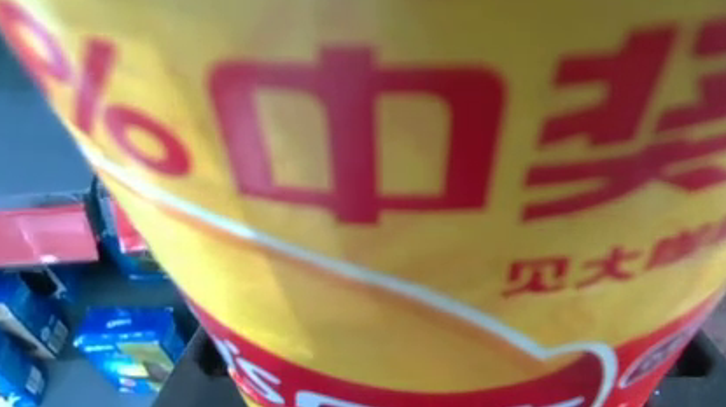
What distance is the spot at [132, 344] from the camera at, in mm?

roughly 669 millimeters

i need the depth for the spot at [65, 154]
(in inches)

roughly 17.0 inches

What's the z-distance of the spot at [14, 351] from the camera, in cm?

roughly 70.8 centimeters

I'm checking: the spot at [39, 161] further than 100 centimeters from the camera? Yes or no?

no

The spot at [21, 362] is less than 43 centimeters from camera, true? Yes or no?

no

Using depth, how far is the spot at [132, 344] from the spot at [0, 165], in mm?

roughly 305 millimeters

